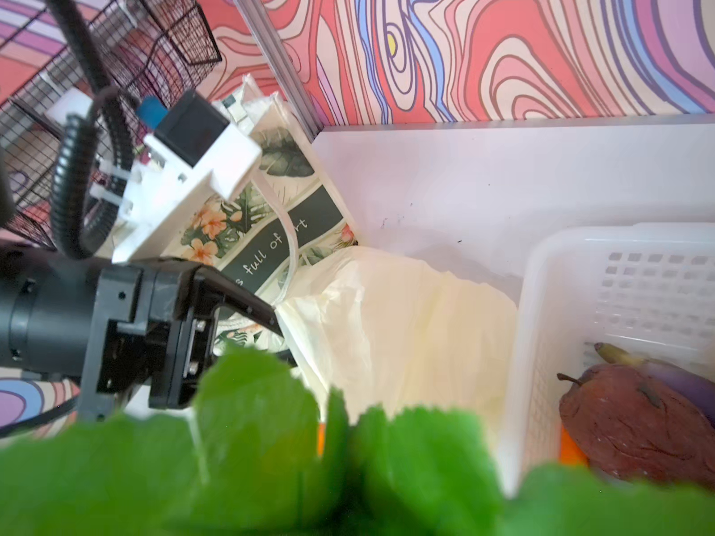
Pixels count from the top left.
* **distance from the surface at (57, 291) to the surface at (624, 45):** 59 cm.
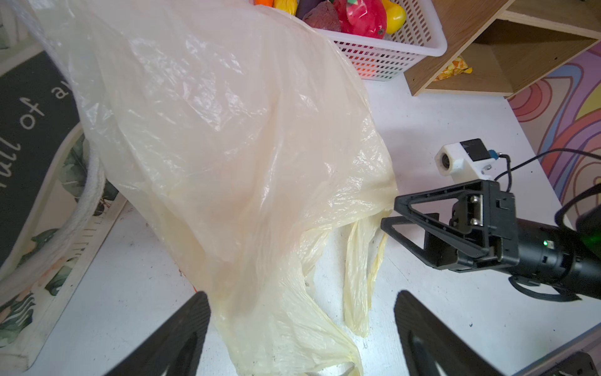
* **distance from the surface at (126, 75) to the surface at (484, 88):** 69 cm.
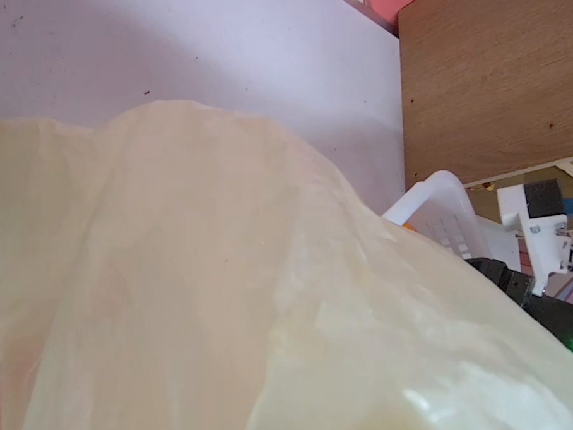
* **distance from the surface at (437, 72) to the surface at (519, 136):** 14 cm.
